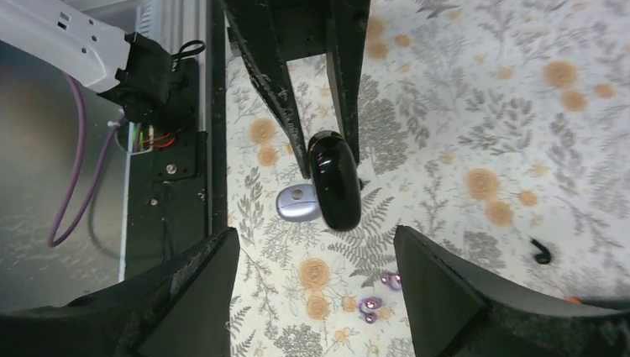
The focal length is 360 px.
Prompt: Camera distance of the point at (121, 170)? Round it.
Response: ~0.55 m

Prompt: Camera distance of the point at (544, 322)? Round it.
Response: ~0.05 m

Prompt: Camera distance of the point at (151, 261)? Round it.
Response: ~0.50 m

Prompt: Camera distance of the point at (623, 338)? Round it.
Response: ~0.04 m

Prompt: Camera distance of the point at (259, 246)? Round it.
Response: ~0.48 m

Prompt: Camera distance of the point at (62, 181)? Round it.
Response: ~0.57 m

